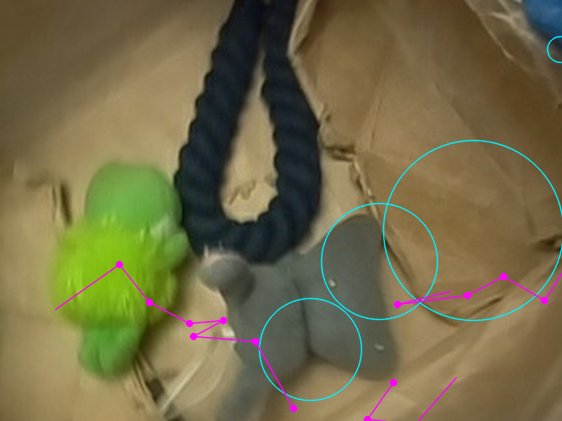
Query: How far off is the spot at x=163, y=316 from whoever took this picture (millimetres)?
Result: 250mm, roughly.
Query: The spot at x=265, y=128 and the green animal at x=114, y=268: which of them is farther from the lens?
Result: The spot at x=265, y=128 lies farther out.
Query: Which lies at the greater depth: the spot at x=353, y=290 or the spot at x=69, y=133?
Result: the spot at x=69, y=133
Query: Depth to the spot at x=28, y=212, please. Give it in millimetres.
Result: I'd estimate 254mm.
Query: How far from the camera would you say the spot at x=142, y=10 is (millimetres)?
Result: The spot at x=142, y=10 sits about 272mm away.
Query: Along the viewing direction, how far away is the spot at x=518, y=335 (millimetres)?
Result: Estimated at 245mm.
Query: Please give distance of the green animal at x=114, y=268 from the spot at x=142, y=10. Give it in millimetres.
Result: Approximately 115mm.
